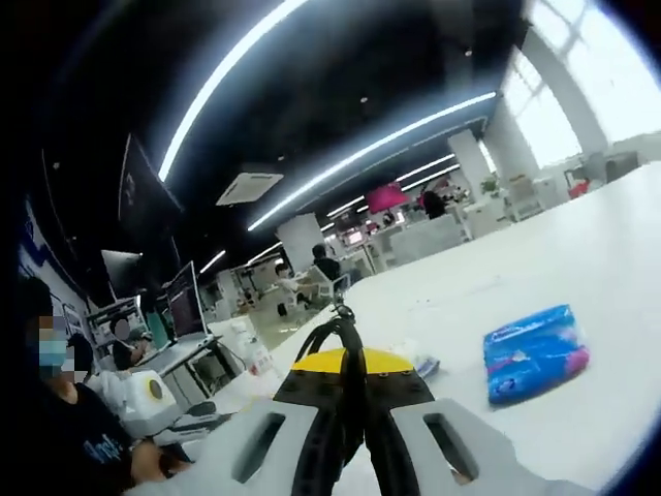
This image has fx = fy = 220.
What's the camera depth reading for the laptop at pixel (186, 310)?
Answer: 58 cm
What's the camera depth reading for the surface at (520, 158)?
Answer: 327 cm
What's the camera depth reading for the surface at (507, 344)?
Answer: 19 cm
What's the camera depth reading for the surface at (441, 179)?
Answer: 470 cm
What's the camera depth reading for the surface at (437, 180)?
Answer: 472 cm
